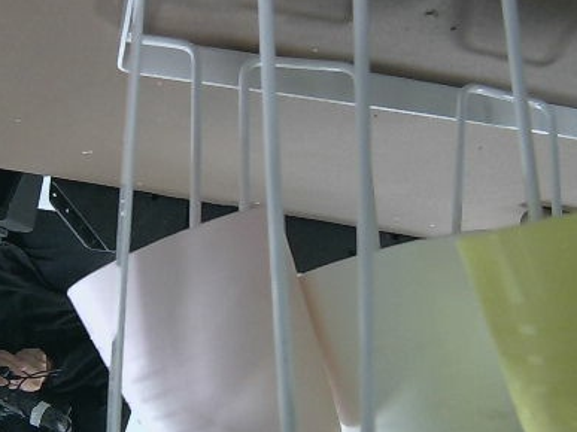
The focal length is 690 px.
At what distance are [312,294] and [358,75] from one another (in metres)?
0.089

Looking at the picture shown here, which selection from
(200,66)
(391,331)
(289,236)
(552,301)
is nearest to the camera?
(552,301)

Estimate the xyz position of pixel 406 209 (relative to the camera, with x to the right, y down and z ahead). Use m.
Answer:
(0.091, -0.005, 0.547)

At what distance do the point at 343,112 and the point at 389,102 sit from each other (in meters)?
0.052

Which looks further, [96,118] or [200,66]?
[96,118]

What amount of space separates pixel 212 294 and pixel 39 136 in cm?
23.7

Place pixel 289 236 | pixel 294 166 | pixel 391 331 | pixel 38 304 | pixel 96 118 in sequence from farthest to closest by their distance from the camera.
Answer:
pixel 38 304
pixel 289 236
pixel 294 166
pixel 96 118
pixel 391 331

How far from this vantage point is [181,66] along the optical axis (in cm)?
26.4

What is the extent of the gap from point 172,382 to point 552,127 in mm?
197

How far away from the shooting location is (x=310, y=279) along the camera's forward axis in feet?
0.768

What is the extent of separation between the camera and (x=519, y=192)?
48.3 centimetres

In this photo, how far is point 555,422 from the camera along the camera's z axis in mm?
148

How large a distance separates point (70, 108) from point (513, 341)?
259mm

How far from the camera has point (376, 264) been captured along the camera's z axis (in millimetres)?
224

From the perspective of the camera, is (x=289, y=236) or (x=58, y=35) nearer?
(x=58, y=35)

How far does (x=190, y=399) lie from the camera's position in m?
0.199

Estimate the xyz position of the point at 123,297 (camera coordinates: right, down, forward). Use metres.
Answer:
(-0.041, 0.020, 0.170)

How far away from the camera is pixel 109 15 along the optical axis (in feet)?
0.810

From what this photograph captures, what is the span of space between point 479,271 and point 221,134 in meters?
0.240

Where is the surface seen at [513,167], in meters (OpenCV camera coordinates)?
(0.132, -0.028, 0.423)

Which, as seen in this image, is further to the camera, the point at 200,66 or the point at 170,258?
the point at 200,66

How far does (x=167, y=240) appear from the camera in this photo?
200mm

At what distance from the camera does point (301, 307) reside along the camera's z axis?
0.224 meters
